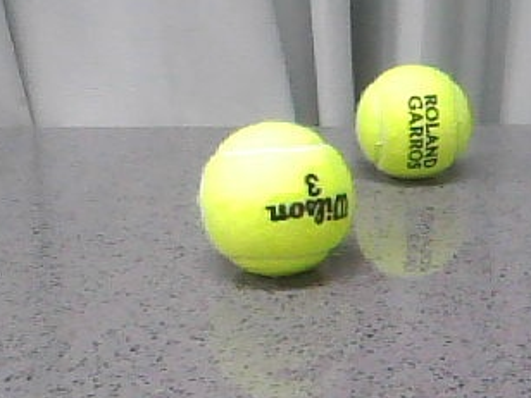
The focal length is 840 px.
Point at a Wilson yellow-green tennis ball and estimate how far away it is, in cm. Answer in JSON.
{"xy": [274, 197], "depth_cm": 34.6}
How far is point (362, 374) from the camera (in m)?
0.303
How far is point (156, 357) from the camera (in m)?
0.317
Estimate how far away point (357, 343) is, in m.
0.325
